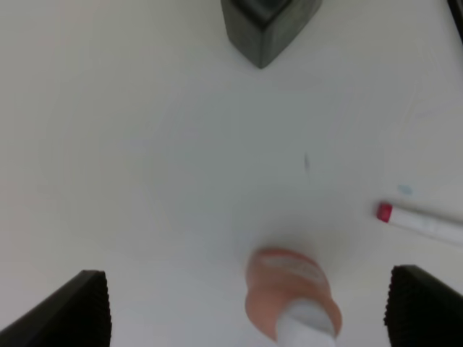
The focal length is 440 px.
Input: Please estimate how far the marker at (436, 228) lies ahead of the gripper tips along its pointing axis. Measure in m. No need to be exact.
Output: 0.16 metres or so.
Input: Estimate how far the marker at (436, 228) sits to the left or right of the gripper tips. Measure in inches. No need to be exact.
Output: Close to 5 inches to the right.
